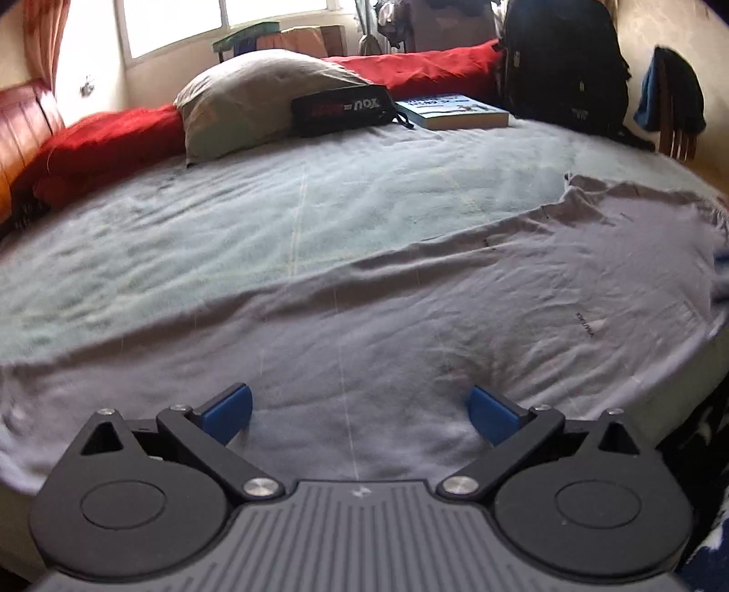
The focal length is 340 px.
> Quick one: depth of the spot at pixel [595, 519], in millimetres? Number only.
40
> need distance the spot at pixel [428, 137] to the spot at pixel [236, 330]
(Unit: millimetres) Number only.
466
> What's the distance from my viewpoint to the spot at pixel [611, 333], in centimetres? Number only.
16.2
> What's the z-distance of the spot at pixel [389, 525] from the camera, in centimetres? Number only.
4.8
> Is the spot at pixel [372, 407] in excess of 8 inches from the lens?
No
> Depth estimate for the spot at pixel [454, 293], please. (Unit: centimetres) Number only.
19.4
